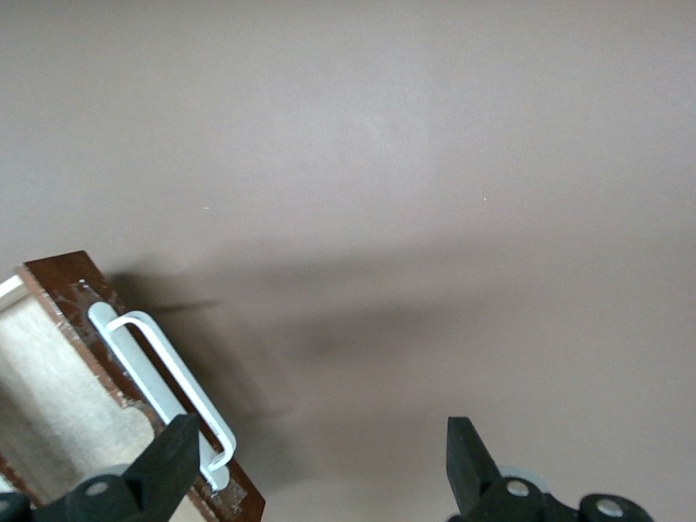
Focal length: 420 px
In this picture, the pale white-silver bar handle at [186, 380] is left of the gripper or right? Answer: Left, as far as I can tell.
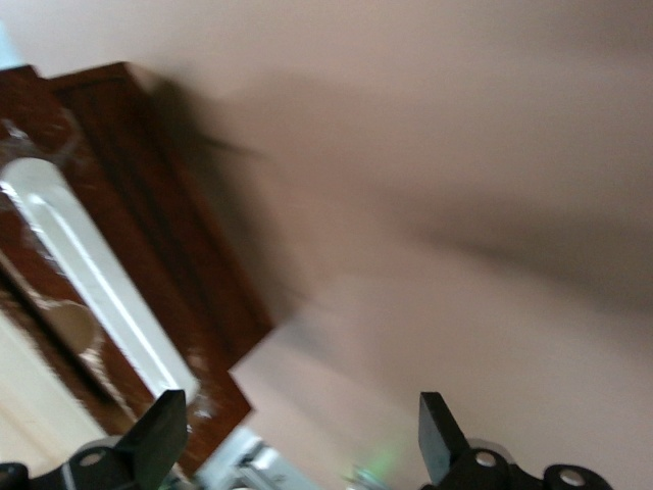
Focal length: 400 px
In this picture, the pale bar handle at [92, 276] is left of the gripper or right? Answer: Left, as far as I can tell.
